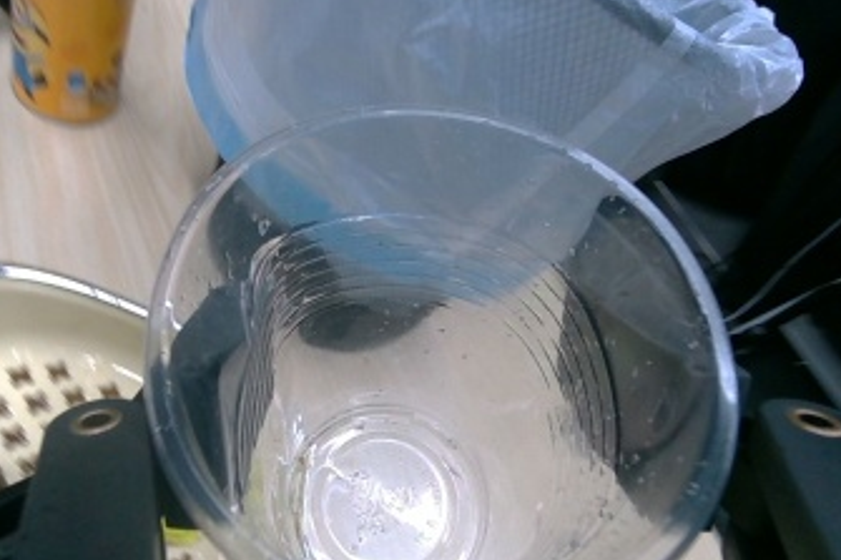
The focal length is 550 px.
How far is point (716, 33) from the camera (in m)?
0.265
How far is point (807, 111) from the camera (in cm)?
174.8
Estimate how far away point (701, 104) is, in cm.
18.9
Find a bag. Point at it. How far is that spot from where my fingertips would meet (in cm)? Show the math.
Where the fingertips would meet: pixel (411, 310), depth ≈ 11.2 cm
Bag: pixel (490, 53), depth ≈ 17.9 cm
Ahead = object depth - fingertip depth = 17.9 - 11.2 = 6.7 cm
Right of the fingertips ≈ 3.1 cm
Down from the fingertips ≈ -8.0 cm
Total distance = sqrt(ahead^2 + right^2 + down^2) = sqrt(6.7^2 + 3.1^2 + (-8.0)^2) = 10.9 cm
